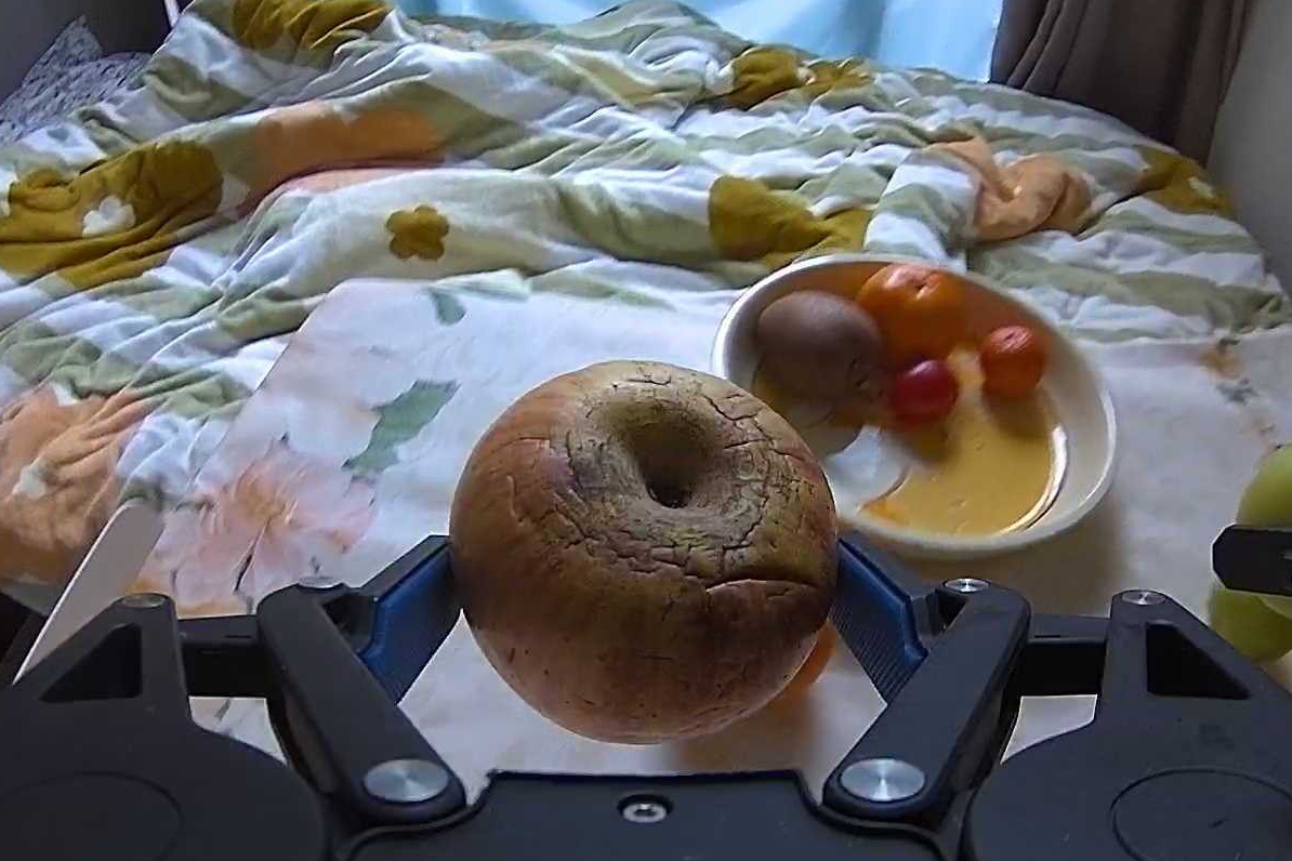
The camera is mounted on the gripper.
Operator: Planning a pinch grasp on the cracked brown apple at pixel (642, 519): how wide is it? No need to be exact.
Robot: 6 cm.
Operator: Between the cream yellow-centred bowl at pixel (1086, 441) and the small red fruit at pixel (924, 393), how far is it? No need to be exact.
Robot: 8 cm.
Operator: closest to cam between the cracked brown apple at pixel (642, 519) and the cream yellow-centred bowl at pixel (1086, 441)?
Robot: The cracked brown apple.
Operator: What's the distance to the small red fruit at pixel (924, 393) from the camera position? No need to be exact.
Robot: 36 cm.
